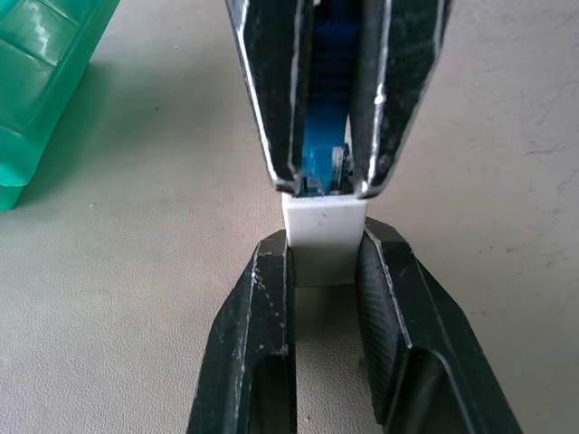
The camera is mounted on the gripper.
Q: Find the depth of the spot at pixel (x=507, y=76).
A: 14.4 centimeters
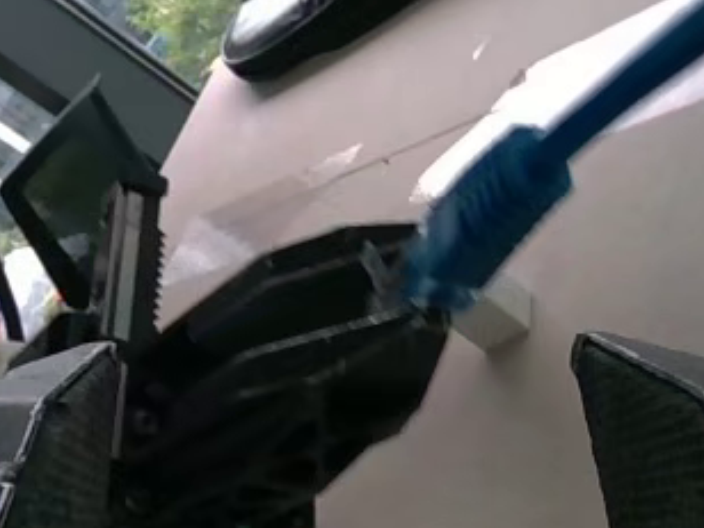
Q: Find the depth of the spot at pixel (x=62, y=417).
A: 8.0 centimeters
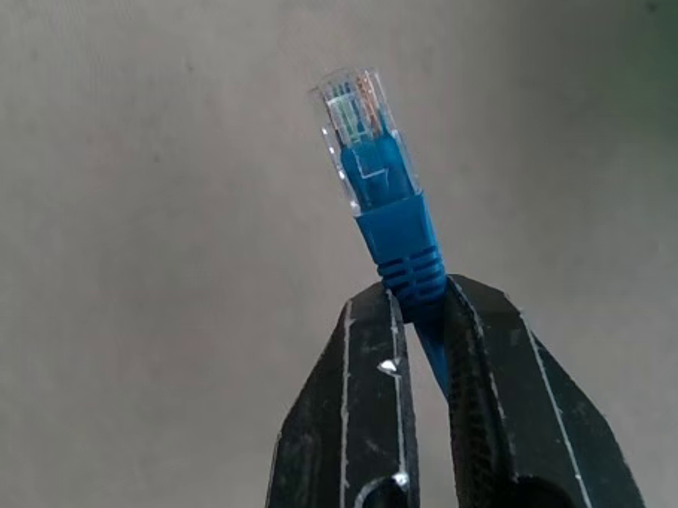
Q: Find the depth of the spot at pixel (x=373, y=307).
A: 8.7 centimeters
